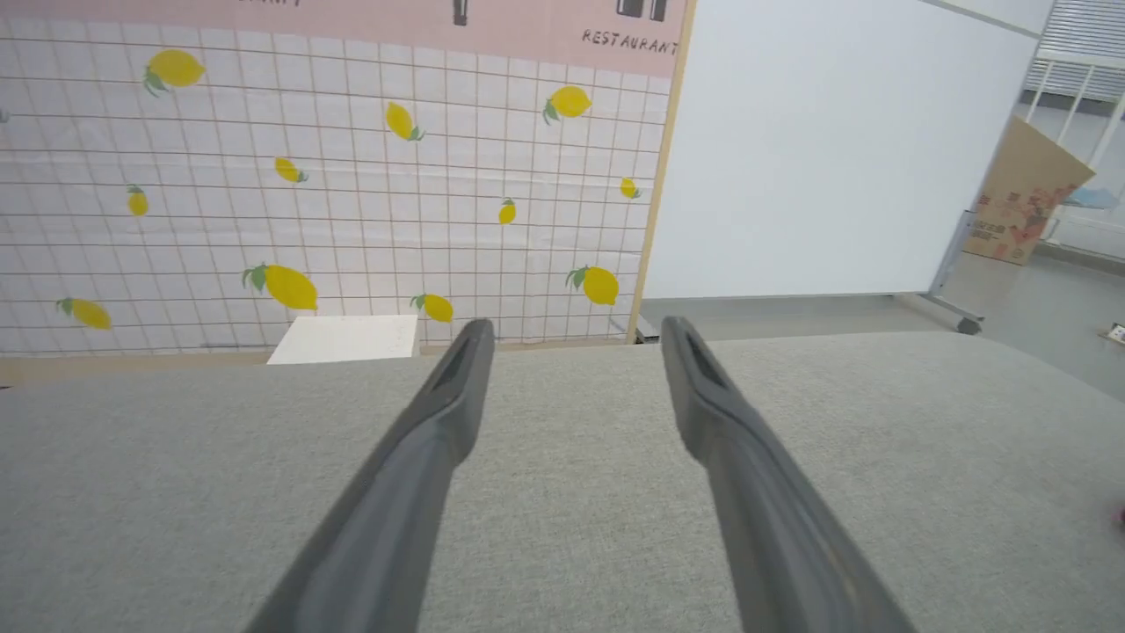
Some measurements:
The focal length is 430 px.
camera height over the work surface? ~20cm
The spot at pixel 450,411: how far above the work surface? ~15cm
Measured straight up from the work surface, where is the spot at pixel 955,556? ~0cm
